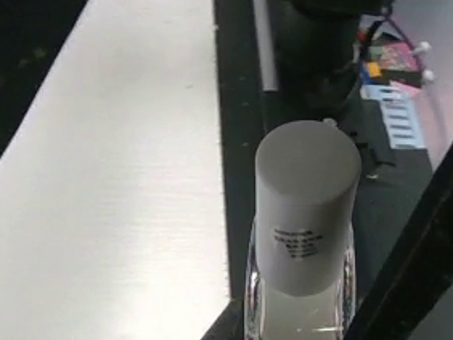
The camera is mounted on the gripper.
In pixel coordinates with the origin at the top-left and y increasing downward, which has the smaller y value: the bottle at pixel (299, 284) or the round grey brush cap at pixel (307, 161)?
the round grey brush cap
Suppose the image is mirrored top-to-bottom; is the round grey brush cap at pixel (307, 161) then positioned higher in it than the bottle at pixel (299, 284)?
no
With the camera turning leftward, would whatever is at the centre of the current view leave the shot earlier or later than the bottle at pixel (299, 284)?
later
